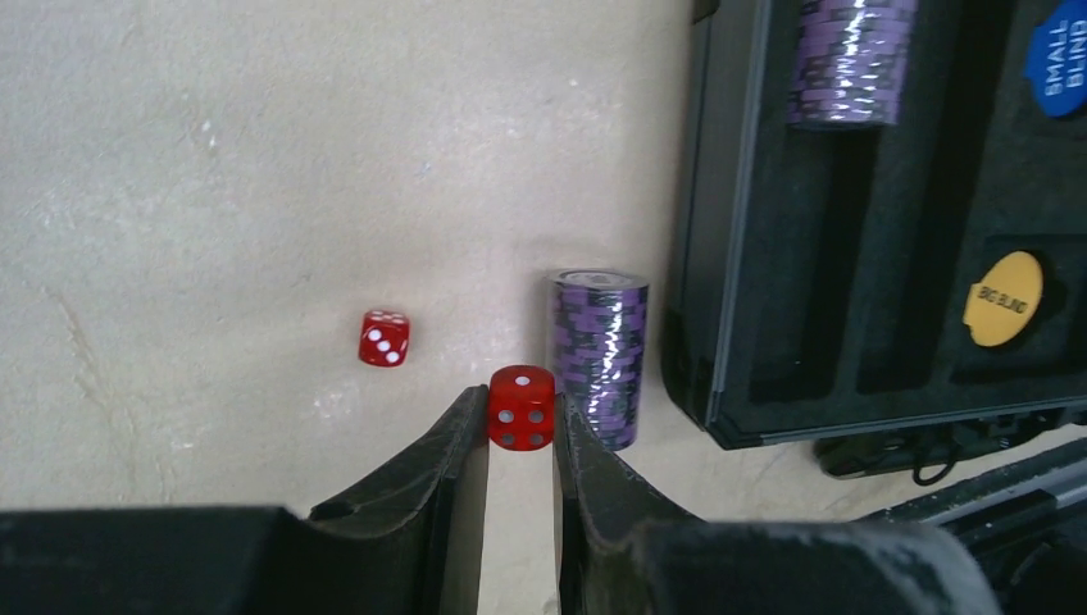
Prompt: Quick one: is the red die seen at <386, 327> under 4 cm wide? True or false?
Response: true

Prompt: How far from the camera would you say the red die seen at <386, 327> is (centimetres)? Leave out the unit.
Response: 20

